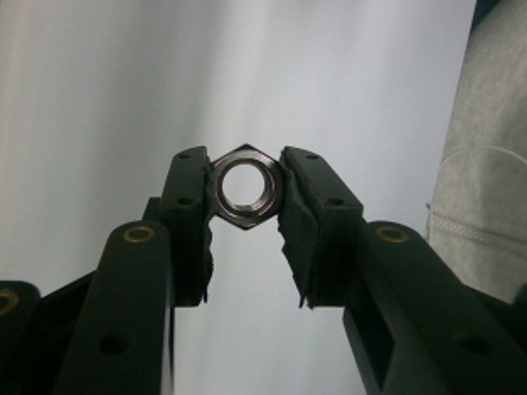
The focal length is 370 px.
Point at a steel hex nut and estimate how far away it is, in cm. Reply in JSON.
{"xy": [243, 215], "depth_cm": 9.8}
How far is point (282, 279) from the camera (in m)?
0.241
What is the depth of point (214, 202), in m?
0.097
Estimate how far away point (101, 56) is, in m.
0.238
